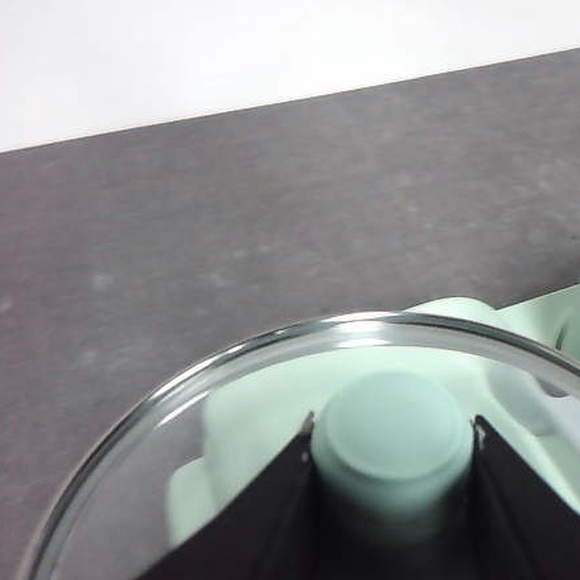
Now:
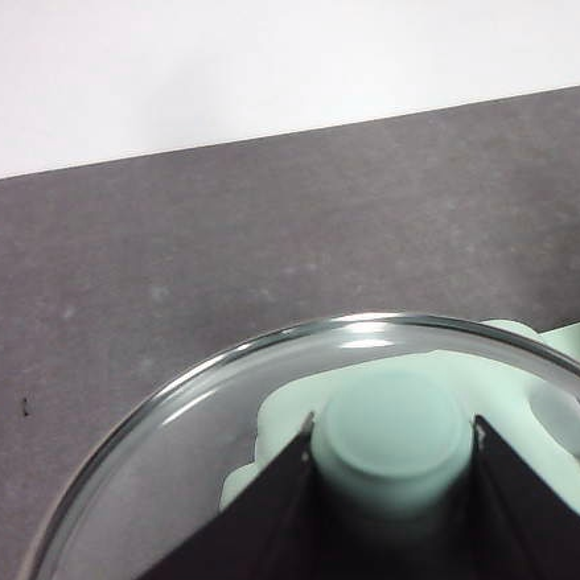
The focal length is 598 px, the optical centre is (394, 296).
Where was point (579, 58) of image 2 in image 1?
[535, 28]
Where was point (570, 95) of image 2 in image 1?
[527, 66]
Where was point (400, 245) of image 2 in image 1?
[357, 223]
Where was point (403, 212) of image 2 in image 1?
[359, 189]
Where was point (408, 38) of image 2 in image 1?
[359, 8]
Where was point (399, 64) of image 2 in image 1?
[351, 35]
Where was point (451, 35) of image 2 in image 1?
[403, 4]
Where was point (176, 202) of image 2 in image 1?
[118, 185]
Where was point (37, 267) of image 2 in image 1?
out of view
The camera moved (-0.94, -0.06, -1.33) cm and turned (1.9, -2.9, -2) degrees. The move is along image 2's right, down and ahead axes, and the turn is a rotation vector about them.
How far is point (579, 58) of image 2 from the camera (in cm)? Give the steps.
Match in image 1: (535, 28)
Lens distortion: small
Without the rotation = (535, 28) rotated by (-1.9, 2.9, 2) degrees = (574, 54)
Parallax in x = 574 − 579 = -5 px, too small to triangulate
Estimated depth ≈ 72.1 cm
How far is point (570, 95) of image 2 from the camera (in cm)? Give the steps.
Match in image 1: (527, 66)
Lens distortion: small
Without the rotation = (527, 66) rotated by (-1.9, 2.9, 2) degrees = (565, 91)
Parallax in x = 565 − 570 = -5 px, too small to triangulate
Estimated depth ≈ 72.6 cm
